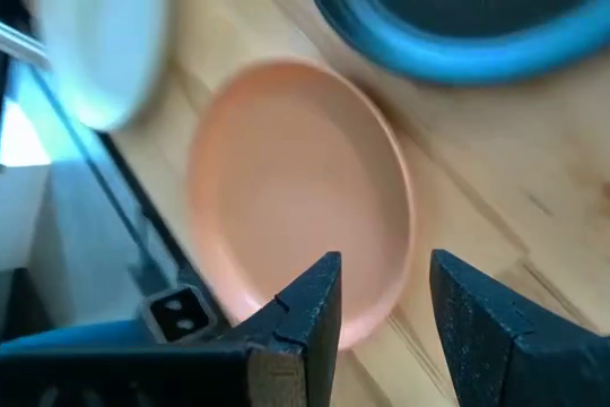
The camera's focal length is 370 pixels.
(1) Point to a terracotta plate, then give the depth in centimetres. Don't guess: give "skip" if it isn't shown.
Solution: 301,192, 24.7 cm
